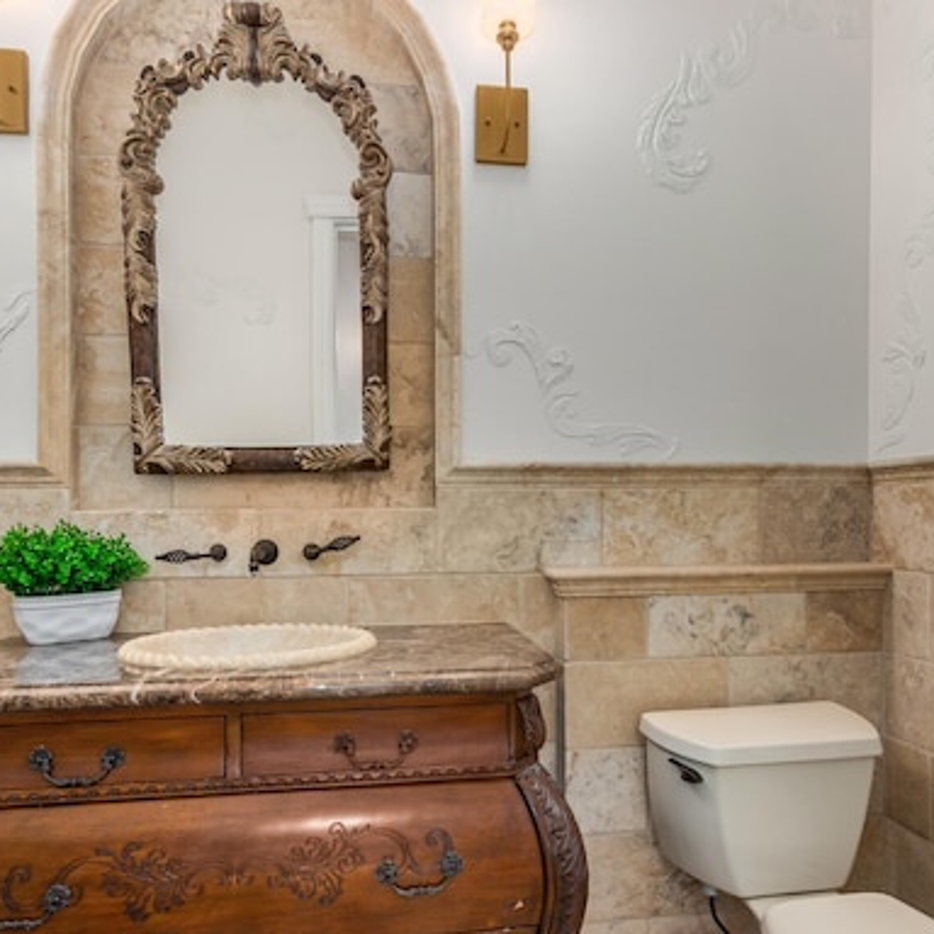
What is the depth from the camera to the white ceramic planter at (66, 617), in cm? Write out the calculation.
Opposite edges: (14, 621), (120, 614)
Physical size across the line of sight ≈ 21.5 cm
Apparent size = sqrt((120 - 14)^2 + (621 - 614)^2) = 106 px
Focal length ≈ 700 px
Depth = focal length * physical size / apparent size = 700 * 21.5 / 106 = 142.0 cm
